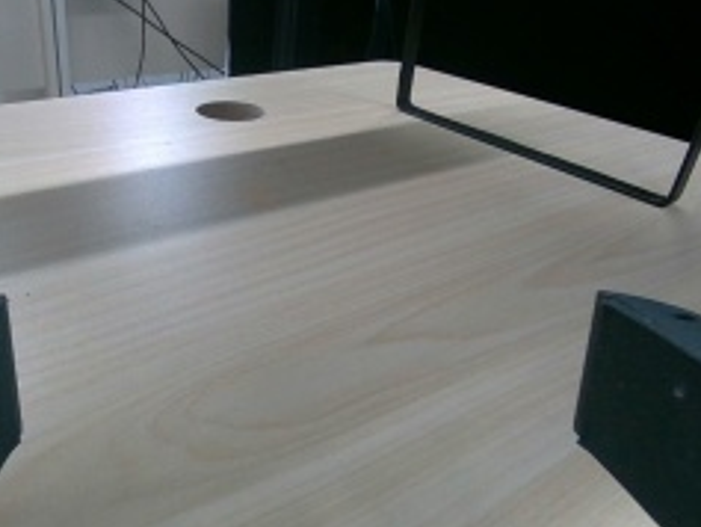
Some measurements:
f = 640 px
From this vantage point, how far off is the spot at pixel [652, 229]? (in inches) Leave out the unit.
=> 13.1
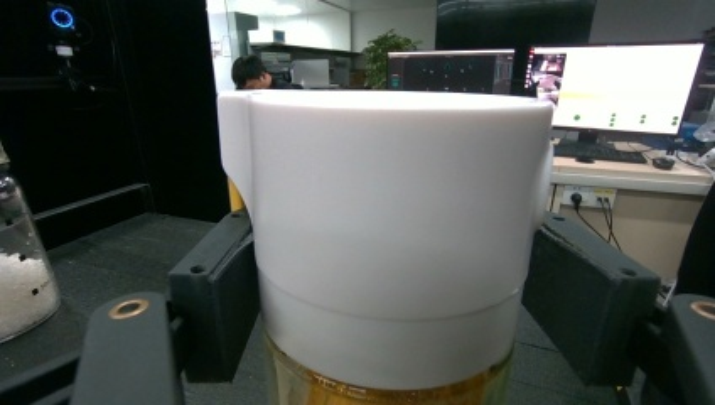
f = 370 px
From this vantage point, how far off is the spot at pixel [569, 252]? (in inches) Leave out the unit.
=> 2.9
